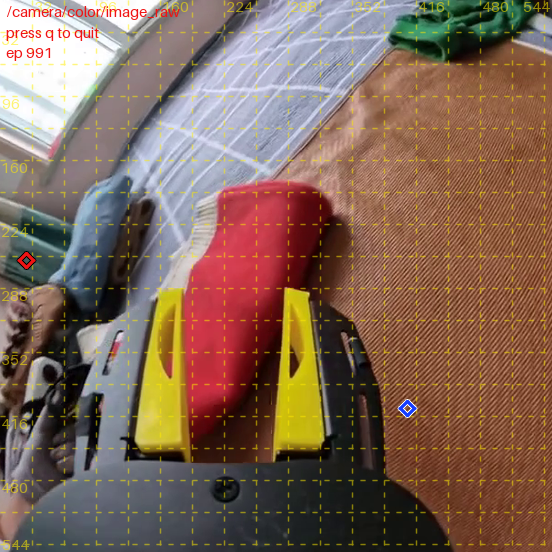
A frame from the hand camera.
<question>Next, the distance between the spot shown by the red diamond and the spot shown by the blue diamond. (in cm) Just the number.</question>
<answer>214.1</answer>
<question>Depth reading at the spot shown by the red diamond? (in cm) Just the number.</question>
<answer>124.7</answer>
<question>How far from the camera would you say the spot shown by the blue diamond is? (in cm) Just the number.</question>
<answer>18.9</answer>
